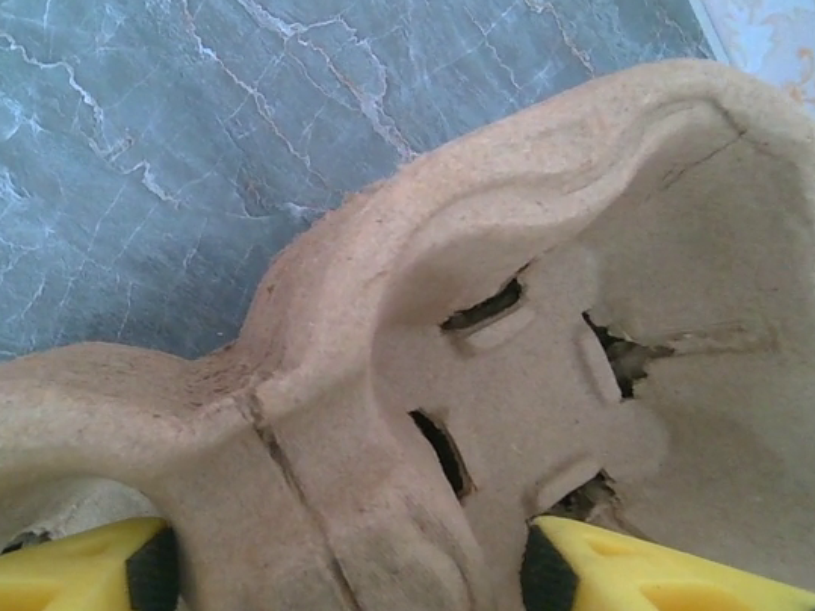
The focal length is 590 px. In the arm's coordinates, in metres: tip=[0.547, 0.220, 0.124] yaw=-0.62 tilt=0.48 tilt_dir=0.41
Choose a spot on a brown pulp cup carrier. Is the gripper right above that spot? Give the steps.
Brown pulp cup carrier: at (572, 303)
Spot straight below the gripper: (350, 544)
Offset right in the image ≈ 0.053 m
Offset up in the image ≈ 0.038 m
Image right, in the arm's axes = (cos(yaw), sin(yaw)) = (cos(-0.62), sin(-0.62)) = (0.814, -0.581)
Image up, in the arm's axes = (-sin(yaw), cos(yaw)) = (0.581, 0.814)
Move = offset right * image right + offset up * image up = 0.053 * (0.814, -0.581) + 0.038 * (0.581, 0.814) = (0.065, 0.000) m
New position = tip + move = (0.547, 0.220) + (0.065, 0.000) = (0.612, 0.220) m
Length of the move = sqrt(0.065^2 + 0.000^2) = 0.065 m
Lined up (within 0.02 m)? 0.065 >= 0.02, so no
